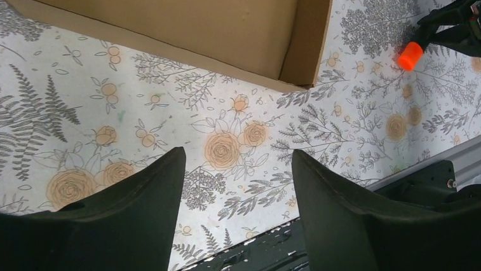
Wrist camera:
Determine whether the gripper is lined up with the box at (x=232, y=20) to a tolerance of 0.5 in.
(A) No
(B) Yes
A
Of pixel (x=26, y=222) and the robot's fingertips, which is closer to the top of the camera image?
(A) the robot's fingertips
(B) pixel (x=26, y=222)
A
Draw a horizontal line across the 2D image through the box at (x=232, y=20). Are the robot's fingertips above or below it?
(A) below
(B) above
A
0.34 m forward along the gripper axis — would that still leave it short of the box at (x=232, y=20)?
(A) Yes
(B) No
B
